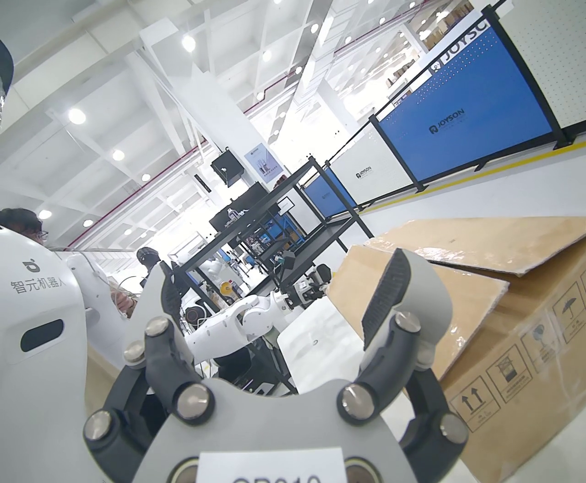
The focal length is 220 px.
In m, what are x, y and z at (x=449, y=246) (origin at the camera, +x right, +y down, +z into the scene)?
(0.205, -0.003, 0.262)

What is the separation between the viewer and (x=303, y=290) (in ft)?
1.94

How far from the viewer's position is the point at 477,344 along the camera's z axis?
0.17m

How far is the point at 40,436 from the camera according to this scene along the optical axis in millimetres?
218

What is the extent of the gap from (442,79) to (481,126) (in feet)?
1.85

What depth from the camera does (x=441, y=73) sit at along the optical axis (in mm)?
1816

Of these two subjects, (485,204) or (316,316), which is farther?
(485,204)

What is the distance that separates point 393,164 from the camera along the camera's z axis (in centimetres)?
293.6

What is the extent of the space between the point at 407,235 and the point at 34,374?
51.5 cm

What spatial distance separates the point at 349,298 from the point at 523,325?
214mm

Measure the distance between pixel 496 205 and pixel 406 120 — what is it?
4.775 ft

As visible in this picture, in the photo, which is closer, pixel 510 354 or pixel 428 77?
pixel 510 354

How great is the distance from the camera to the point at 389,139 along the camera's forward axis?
274.1 centimetres

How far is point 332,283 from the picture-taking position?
1.481 ft

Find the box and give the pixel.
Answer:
(503, 297)

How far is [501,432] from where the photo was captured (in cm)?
17.3

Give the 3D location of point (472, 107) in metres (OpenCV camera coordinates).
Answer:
(1.738, -1.304, 1.816)

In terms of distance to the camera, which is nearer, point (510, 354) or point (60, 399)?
point (510, 354)
